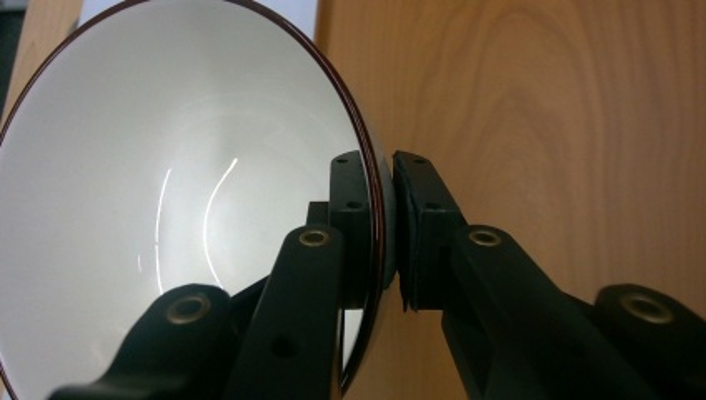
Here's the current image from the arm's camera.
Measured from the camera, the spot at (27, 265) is 13.1 centimetres away.
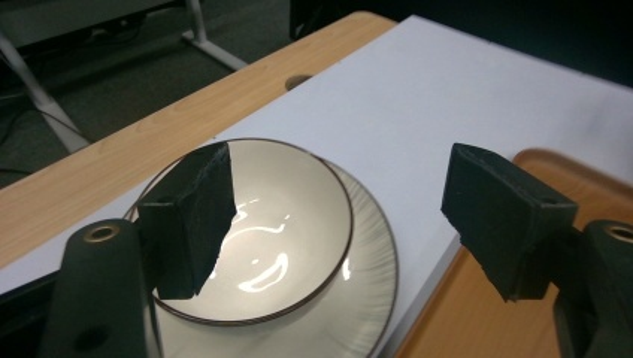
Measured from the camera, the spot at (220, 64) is 162.2 centimetres away.
